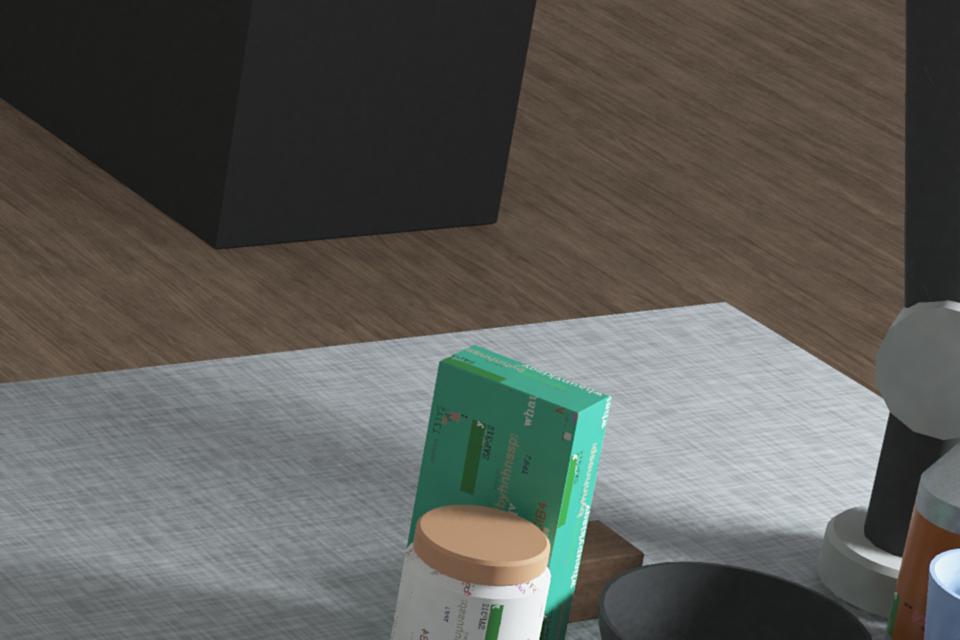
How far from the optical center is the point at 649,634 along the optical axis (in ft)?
7.201

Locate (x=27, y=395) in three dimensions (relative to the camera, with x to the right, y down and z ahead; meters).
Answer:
(-0.289, 0.048, 2.431)

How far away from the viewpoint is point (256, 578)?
223.8cm

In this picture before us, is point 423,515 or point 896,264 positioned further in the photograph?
point 896,264

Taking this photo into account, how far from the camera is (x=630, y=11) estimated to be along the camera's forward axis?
6.252 metres

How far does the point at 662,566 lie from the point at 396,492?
0.248 meters

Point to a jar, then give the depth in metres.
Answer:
(473, 577), 2.058 metres

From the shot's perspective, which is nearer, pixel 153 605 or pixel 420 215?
pixel 153 605

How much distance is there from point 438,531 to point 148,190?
9.823 feet

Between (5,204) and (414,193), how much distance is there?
1.791ft

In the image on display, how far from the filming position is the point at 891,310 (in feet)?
16.828

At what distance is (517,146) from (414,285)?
64.2 cm

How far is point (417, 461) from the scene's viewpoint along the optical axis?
243.6 cm

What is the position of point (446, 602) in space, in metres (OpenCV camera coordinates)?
(-0.018, 0.153, 2.063)

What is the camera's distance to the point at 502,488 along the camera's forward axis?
2.126m

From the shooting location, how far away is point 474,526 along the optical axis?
2.095 m

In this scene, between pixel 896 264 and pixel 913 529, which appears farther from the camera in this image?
pixel 896 264

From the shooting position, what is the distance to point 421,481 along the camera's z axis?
2153mm
